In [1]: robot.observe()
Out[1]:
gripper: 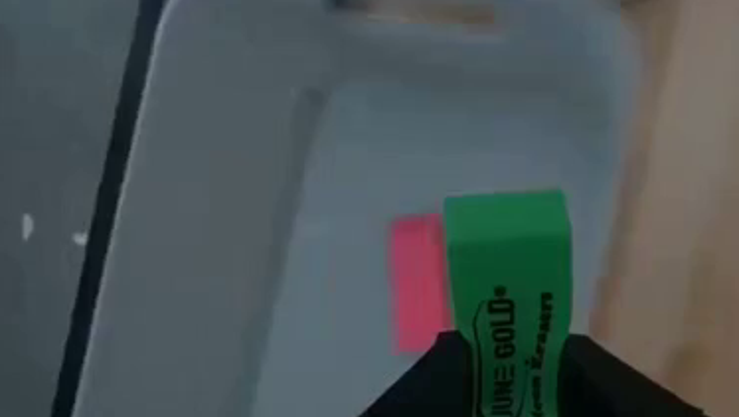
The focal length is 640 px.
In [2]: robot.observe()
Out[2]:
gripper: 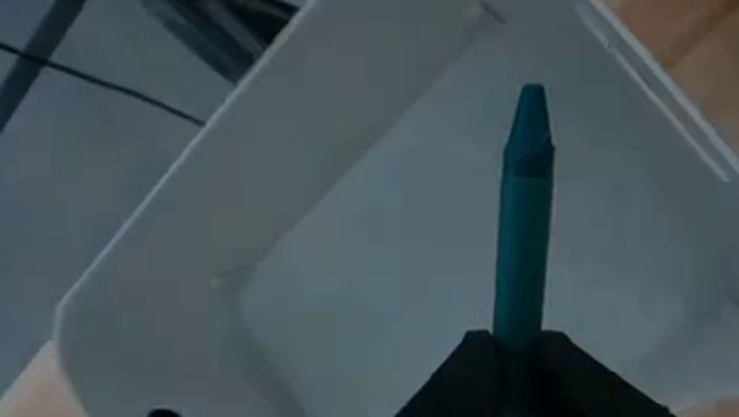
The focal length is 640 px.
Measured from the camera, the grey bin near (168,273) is 9 inches away.
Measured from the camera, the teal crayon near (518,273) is 4 inches away.
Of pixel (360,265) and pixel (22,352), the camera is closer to pixel (360,265).
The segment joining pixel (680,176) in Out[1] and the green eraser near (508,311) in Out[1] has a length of 5 inches.
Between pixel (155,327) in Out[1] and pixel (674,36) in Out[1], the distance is 8 inches.
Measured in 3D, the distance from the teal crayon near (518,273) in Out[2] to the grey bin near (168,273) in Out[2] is 7 inches.
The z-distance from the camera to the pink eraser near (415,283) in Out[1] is 9 inches.
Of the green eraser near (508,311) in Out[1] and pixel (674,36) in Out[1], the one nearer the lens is the green eraser near (508,311) in Out[1].
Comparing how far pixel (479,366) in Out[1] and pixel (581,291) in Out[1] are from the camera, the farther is pixel (581,291) in Out[1].
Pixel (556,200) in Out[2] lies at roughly 9 inches from the camera.
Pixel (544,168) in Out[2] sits 4 inches from the camera.
